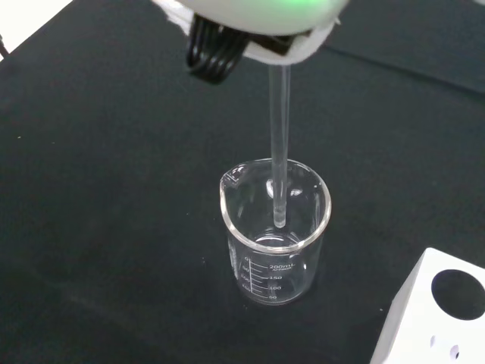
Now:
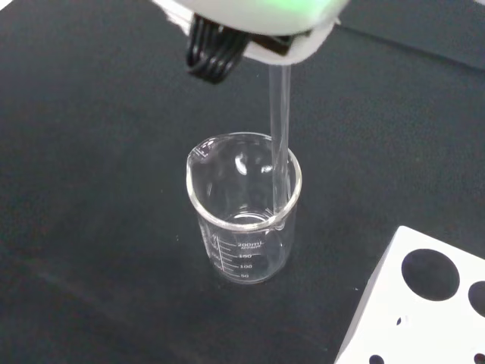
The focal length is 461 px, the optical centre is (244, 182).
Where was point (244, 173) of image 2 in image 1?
[273, 197]
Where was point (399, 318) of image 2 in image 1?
[432, 338]
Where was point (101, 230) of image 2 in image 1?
[130, 253]
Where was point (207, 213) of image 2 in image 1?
[241, 236]
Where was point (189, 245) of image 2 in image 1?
[216, 267]
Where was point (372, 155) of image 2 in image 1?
[390, 178]
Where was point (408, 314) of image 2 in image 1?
[440, 334]
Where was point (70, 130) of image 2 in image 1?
[96, 155]
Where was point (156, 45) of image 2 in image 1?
[177, 74]
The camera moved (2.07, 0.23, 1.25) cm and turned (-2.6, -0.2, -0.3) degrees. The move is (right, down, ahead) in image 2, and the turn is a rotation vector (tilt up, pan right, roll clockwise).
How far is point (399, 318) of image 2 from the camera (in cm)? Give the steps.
Match in image 1: (432, 338)
Lens distortion: small
Corrected for the turn = (432, 338) rotated by (2.6, 0.2, 0.3) degrees = (430, 316)
Disparity in x = 430 − 399 = 31 px
Pixels from centre = 430 − 244 = 186 px
Depth = (focal length × move right − pixels from centre × move ahead) ÷ disparity = (461 × 2.07 − 186 × 1.25) ÷ 31 = (954.27 − 232.5) ÷ 31 = 721.77 ÷ 31 = 23.3 cm
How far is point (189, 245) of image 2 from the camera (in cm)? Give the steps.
Match in image 1: (216, 267)
Lens distortion: small
Corrected for the turn = (216, 267) rotated by (2.6, 0.2, 0.3) degrees = (217, 245)
Disparity in x = 217 − 189 = 28 px
Pixels from centre = 217 − 244 = -27 px
Depth = (focal length × move right − pixels from centre × move ahead) ÷ disparity = (461 × 2.07 − (-27) × 1.25) ÷ 28 = (954.27 − (-33.75)) ÷ 28 = 988.02 ÷ 28 = 35.3 cm
